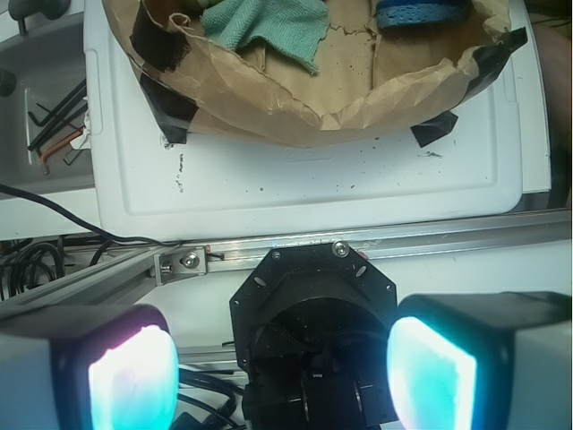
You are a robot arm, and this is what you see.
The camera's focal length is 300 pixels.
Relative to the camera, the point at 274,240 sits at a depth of 29.7 cm.
